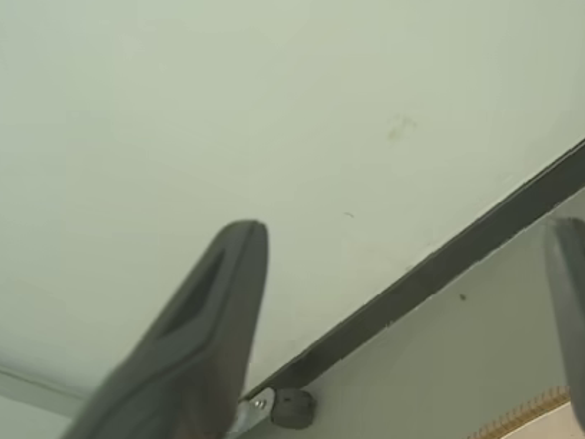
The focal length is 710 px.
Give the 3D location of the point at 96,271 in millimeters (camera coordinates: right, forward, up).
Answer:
(-216, 857, -59)

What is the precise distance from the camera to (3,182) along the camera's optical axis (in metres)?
0.771

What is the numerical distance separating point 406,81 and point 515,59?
10.0cm

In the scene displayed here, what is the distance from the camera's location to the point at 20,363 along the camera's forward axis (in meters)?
1.003

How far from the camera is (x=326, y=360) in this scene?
95.0 centimetres

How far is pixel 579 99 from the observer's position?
624mm

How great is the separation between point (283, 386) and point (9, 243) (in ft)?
1.291

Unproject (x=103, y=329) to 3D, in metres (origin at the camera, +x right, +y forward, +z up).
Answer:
(-0.229, 0.939, -0.136)

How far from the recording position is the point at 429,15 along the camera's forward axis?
582mm

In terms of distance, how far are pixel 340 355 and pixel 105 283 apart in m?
0.302

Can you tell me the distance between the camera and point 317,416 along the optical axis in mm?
942

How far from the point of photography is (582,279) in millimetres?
94

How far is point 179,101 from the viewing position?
67.4cm

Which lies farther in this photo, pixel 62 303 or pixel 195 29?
pixel 62 303

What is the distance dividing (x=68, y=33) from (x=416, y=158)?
32.6cm

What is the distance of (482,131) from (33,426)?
68.7cm

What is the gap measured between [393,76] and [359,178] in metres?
0.128

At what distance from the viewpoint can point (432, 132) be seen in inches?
26.38

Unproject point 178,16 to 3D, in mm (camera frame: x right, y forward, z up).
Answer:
(-91, 612, 169)
